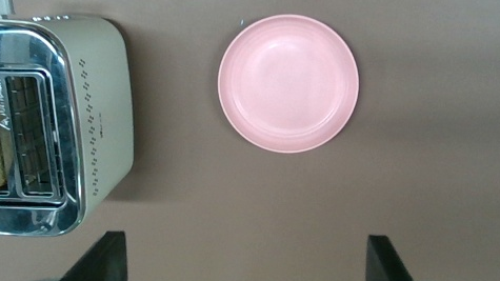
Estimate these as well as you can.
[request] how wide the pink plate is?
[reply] 20.0 centimetres
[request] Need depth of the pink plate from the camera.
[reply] 59.2 centimetres
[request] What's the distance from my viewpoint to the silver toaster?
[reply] 43.0 centimetres
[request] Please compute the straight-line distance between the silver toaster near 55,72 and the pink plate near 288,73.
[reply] 30.1 centimetres
